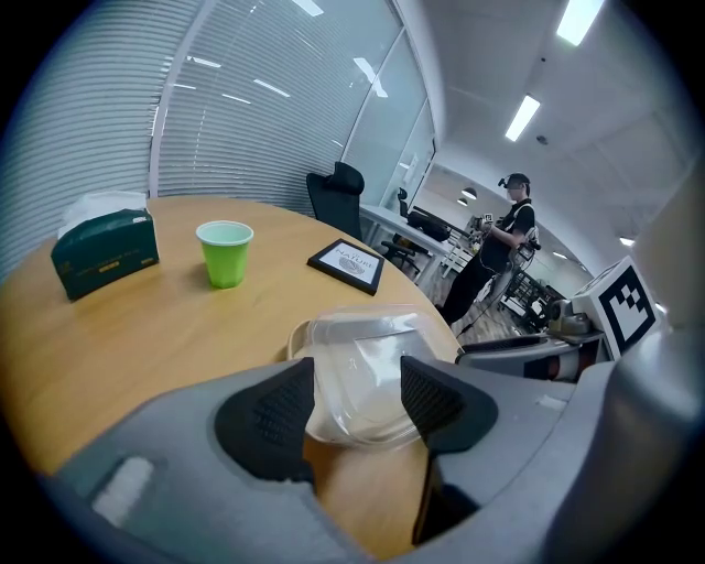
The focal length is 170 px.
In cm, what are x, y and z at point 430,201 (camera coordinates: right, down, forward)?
(185.4, -192.2, 364.6)

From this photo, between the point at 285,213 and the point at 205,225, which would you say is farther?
the point at 285,213

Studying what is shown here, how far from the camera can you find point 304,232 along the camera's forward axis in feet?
1.50

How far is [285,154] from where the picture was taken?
2.320ft

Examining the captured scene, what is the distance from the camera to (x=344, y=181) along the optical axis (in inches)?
35.93

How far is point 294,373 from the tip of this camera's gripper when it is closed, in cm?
5.5

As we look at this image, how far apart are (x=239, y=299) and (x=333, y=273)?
173mm

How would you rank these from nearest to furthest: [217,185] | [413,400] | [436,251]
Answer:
1. [413,400]
2. [217,185]
3. [436,251]

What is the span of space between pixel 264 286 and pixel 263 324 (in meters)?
0.07

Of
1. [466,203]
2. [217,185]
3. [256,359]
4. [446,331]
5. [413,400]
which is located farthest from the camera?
[466,203]

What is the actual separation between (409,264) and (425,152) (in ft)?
7.07

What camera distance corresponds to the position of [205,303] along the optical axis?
0.540 feet

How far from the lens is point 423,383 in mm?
68

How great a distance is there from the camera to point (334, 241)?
453 mm

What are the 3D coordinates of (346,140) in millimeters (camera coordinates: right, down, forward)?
(-55, -975, 965)

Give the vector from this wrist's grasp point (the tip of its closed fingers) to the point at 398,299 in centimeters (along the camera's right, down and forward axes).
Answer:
(8.6, -1.1, 23.7)

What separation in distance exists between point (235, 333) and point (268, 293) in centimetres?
7.9

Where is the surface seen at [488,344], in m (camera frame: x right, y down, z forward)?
(0.157, 0.076, 0.156)

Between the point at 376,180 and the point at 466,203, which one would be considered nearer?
the point at 376,180

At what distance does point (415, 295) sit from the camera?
1.281ft

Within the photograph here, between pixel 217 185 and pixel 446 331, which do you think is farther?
pixel 217 185

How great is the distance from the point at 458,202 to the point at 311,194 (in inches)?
155.42

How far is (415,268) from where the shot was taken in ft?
8.25

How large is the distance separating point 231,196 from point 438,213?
4.22 meters

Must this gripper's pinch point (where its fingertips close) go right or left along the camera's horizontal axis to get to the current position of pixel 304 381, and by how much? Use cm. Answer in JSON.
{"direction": "left", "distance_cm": 3.4}

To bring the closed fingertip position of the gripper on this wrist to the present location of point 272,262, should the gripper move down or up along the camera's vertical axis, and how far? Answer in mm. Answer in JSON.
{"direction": "up", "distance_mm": 84}

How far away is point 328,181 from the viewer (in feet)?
2.82
